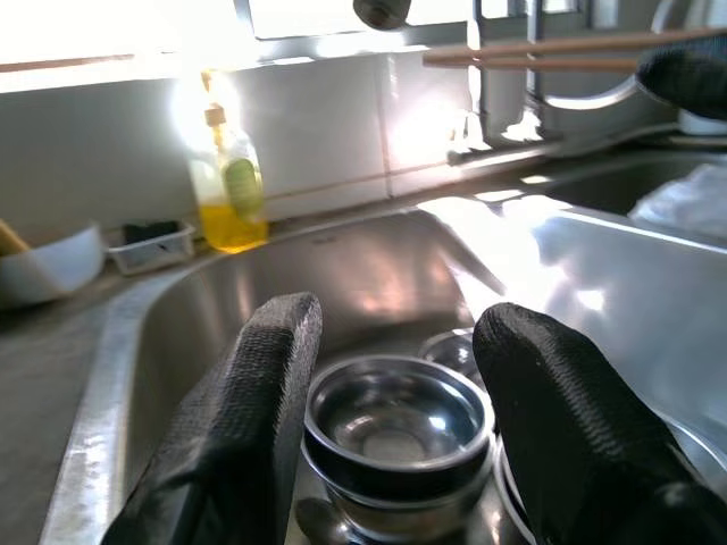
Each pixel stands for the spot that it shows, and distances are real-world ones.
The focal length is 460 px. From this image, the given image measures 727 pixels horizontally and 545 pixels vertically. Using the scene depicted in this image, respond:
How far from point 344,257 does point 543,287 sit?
0.237m

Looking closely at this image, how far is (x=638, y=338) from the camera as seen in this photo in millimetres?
438

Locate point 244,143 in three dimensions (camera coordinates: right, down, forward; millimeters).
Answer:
(-133, -136, 494)

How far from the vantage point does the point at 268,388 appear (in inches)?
2.48

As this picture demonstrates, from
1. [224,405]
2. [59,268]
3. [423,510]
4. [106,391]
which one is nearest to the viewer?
[224,405]

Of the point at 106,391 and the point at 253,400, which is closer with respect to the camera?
the point at 253,400

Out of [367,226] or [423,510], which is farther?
[367,226]

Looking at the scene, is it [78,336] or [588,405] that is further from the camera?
[78,336]

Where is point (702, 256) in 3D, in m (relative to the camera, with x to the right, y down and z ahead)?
(0.274, -0.011, 0.375)

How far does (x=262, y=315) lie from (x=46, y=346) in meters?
0.345

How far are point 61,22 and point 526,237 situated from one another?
605mm

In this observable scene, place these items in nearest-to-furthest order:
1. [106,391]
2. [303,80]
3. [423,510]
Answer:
[106,391] < [423,510] < [303,80]

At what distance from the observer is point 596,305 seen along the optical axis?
47.1cm

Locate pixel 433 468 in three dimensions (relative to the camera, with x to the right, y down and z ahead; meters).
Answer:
(0.047, 0.144, 0.331)

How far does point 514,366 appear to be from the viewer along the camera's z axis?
0.083 meters

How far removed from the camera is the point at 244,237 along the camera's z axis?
51.2 cm

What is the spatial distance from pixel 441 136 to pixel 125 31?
1.368 feet

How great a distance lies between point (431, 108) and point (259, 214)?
11.12 inches

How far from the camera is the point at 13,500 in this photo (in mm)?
201

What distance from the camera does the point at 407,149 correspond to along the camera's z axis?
62.7 cm

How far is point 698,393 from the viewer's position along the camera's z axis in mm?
396

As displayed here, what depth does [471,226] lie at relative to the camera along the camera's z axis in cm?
57.2

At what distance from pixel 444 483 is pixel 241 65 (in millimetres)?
477
